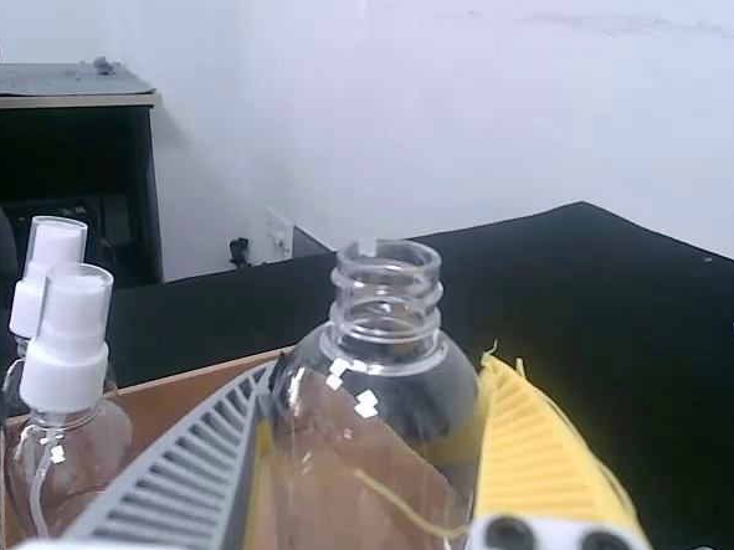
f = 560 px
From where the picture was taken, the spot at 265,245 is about 175.2 cm away.
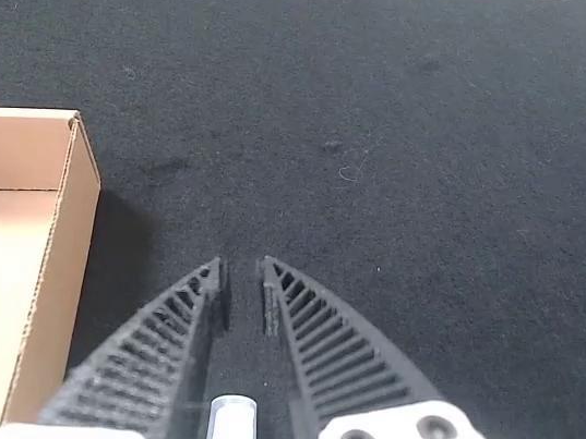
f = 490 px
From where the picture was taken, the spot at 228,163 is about 27.1 cm away.
